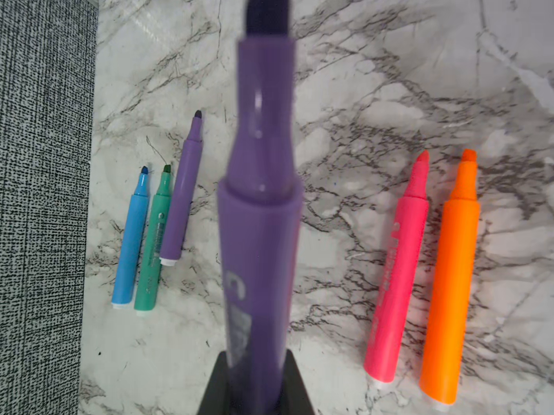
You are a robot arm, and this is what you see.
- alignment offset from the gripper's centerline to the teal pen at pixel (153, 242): Left by 83 mm, down by 34 mm.
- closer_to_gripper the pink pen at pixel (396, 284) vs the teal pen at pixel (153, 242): The pink pen.
